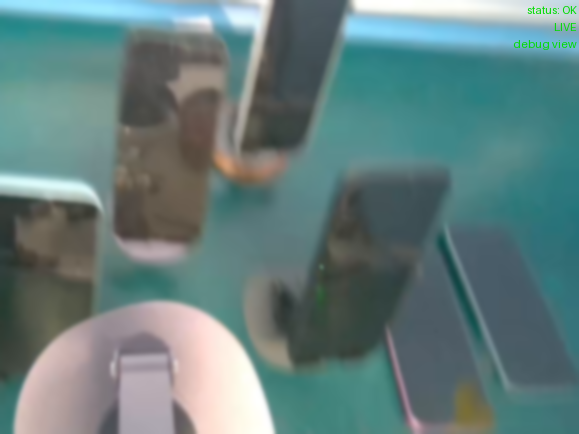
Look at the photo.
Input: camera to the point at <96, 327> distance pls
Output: 135 mm
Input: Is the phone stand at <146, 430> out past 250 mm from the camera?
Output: no
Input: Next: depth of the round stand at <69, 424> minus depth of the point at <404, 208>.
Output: -161 mm
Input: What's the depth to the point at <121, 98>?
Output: 270 mm
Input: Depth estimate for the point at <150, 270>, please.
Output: 373 mm
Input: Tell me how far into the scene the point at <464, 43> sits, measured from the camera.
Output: 682 mm
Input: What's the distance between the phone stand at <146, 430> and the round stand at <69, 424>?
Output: 33 mm
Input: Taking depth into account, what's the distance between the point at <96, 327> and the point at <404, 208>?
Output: 196 mm
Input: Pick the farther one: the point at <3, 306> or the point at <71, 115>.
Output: the point at <71, 115>
